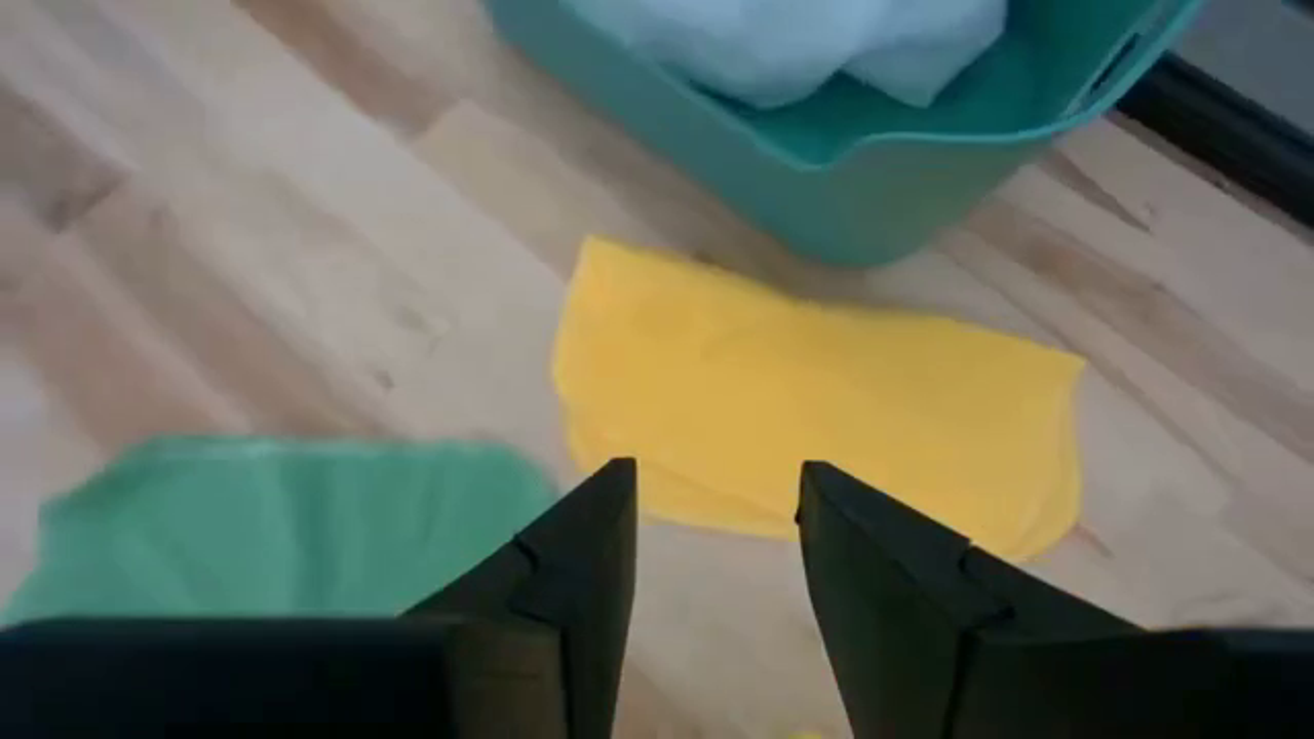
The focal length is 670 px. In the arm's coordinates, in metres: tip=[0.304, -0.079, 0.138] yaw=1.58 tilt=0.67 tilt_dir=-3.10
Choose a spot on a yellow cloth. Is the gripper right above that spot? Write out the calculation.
Yellow cloth: at (727, 380)
Spot straight below the gripper: (695, 546)
Gap right in the picture ≈ 0.015 m
Gap up in the picture ≈ 0.065 m
Picture right, in the arm's axes = (cos(yaw), sin(yaw)) = (cos(1.58), sin(1.58)) = (-0.009, 1.000)
Picture up, in the arm's axes = (-sin(yaw), cos(yaw)) = (-1.000, -0.009)
Move = gap right · picture right + gap up · picture up = 0.015 · (-0.009, 1.000) + 0.065 · (-1.000, -0.009) = (-0.065, 0.014) m
New position = tip + move = (0.304, -0.079) + (-0.065, 0.014) = (0.239, -0.065) m
Distance to move = √((-0.065)² + 0.014²) = 0.066 m
Lined up (within 0.02 m)? 0.066 ≥ 0.02, so no
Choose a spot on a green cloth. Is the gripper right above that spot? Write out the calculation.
Green cloth: at (220, 526)
Spot straight below the gripper: (695, 546)
Gap right in the picture ≈ -0.183 m
Gap up in the picture ≈ 0.007 m
Picture right, in the arm's axes = (cos(yaw), sin(yaw)) = (cos(1.58), sin(1.58)) = (-0.009, 1.000)
Picture up, in the arm's axes = (-sin(yaw), cos(yaw)) = (-1.000, -0.009)
Move = gap right · picture right + gap up · picture up = -0.183 · (-0.009, 1.000) + 0.007 · (-1.000, -0.009) = (-0.005, -0.183) m
New position = tip + move = (0.304, -0.079) + (-0.005, -0.183) = (0.299, -0.262) m
Distance to move = √((-0.005)² + (-0.183)²) = 0.183 m
Lined up (within 0.02 m)? 0.183 ≥ 0.02, so no
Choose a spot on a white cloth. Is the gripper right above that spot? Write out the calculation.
White cloth: at (760, 50)
Spot straight below the gripper: (695, 546)
Gap right in the picture ≈ 0.028 m
Gap up in the picture ≈ 0.189 m
Picture right, in the arm's axes = (cos(yaw), sin(yaw)) = (cos(1.58), sin(1.58)) = (-0.009, 1.000)
Picture up, in the arm's axes = (-sin(yaw), cos(yaw)) = (-1.000, -0.009)
Move = gap right · picture right + gap up · picture up = 0.028 · (-0.009, 1.000) + 0.189 · (-1.000, -0.009) = (-0.189, 0.026) m
New position = tip + move = (0.304, -0.079) + (-0.189, 0.026) = (0.115, -0.053) m
Distance to move = √((-0.189)² + 0.026²) = 0.191 m
Lined up (within 0.02 m)? 0.191 ≥ 0.02, so no
